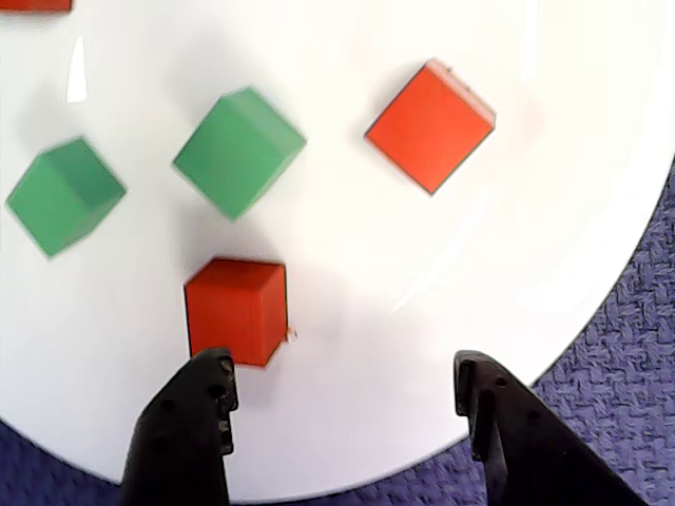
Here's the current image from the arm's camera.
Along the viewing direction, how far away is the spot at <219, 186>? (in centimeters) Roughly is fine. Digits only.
13

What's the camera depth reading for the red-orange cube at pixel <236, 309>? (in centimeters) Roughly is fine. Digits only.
14

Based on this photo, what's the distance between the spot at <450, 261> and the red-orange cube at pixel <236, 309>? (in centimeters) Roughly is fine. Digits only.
5

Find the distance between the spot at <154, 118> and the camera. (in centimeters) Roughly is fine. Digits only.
15

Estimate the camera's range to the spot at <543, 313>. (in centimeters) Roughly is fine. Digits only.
14

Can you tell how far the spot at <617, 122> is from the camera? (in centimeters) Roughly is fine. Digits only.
13

